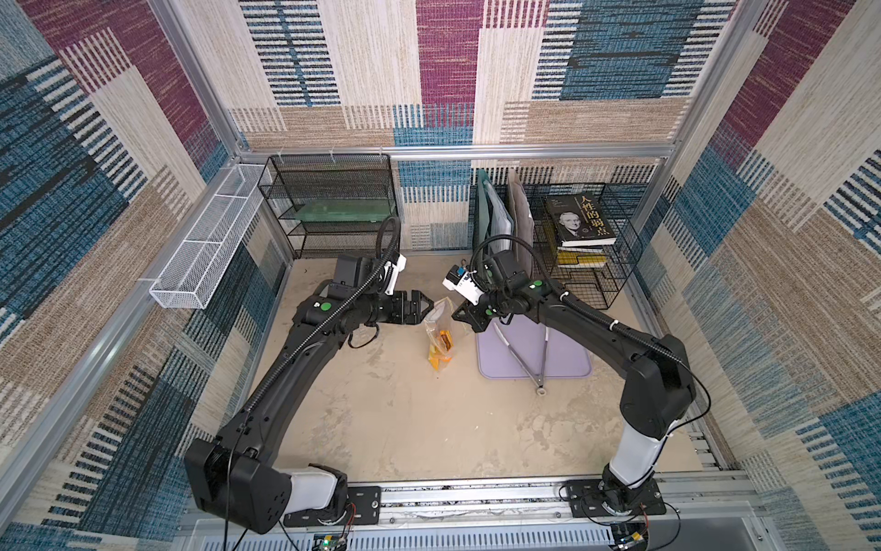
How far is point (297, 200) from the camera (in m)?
1.100
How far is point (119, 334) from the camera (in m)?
0.573
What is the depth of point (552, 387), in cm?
91.1
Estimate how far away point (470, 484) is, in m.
0.787
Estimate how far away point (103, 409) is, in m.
0.578
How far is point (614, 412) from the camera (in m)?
0.880
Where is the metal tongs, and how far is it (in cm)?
(541, 391), 89.1 cm
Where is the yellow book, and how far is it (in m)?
(576, 257), 0.923 m
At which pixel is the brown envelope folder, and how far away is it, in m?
(521, 233), 1.024 m
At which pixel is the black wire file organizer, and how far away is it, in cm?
(594, 234), 95.4 cm
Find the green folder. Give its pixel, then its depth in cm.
(482, 189), 98.9 cm
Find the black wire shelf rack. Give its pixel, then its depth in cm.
(325, 202), 108.4 cm
